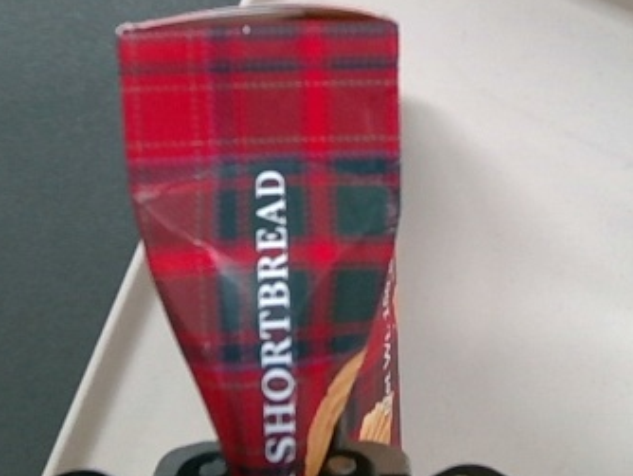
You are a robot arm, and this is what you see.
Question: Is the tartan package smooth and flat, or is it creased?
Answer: It is creased.

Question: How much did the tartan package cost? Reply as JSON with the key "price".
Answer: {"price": "can't tell from the photo"}

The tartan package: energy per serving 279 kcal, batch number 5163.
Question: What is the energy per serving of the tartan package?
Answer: 279 kcal

Question: Would you say the red cookie box at pixel (x=271, y=268) lies more than 4.4 cm from where the camera is?
Answer: Yep

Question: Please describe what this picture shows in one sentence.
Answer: A red tartan shortbread box is between the dark fingers of a gripper, with a white or cream surface behind it and a dark grey area to the left.

